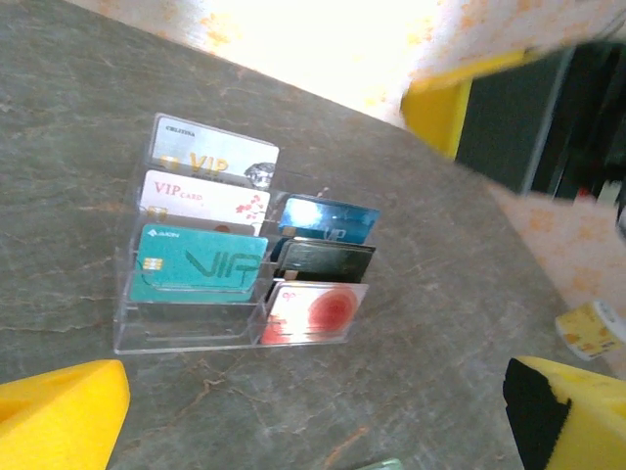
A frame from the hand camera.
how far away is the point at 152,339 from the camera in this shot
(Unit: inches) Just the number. 10.4
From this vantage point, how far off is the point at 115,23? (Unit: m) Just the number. 0.475
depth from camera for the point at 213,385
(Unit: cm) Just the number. 27.0
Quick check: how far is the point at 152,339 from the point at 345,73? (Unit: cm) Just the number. 53.9
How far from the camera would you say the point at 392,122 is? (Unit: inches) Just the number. 29.7
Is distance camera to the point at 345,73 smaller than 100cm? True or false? true
